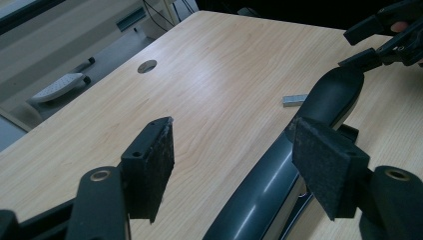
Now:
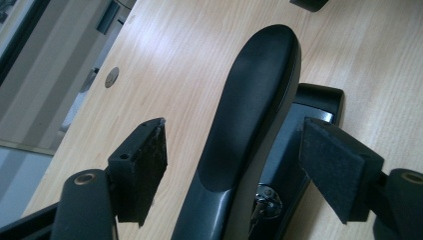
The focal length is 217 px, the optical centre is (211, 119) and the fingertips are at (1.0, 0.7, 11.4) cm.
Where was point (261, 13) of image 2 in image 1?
[302, 65]
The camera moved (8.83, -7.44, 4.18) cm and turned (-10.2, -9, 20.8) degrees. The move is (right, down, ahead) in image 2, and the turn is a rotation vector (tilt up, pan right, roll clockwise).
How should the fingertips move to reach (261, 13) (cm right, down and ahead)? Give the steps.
Same point in image 1: (302, 65)
Lens distortion: small
Without the rotation = (302, 65) rotated by (10.2, 9, -20.8) degrees = (316, -25)
Parallax in x = 316 − 261 = 55 px
Pixels from centre = 316 − 211 = 105 px
Depth = (focal length × move right − pixels from centre × move ahead) ÷ parallax = (217 × 8.83 − 105 × 4.18) ÷ 55 = (1916.11 − 438.9) ÷ 55 = 1477.21 ÷ 55 = 26.9 cm
Right of the camera = (x − centre x) × depth ÷ focal length = (261 − 211) × 26.9 ÷ 217 = 6.2 cm
Down from the camera = (y − centre y) × depth ÷ focal length = (13 − 119) × 26.9 ÷ 217 = -13.1 cm
From the fingertips = (right, down, depth) − fingertips = (6.2, -13.1, 26.9) − (1.0, 0.7, 11.4) = (5.2, -13.8, 15.5) cm
Between the fingers? no
